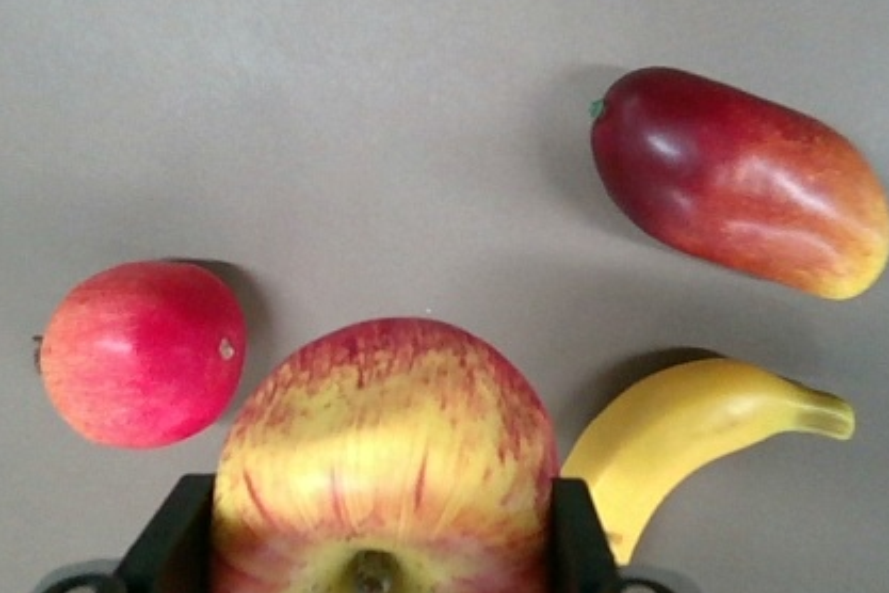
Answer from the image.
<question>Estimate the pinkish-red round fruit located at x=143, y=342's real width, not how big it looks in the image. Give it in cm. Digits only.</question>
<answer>7.7</answer>
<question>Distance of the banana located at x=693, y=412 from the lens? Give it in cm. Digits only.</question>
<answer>32.5</answer>
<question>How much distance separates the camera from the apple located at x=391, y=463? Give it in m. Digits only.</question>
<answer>0.132</answer>
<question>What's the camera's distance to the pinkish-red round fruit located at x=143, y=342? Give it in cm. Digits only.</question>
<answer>30.6</answer>
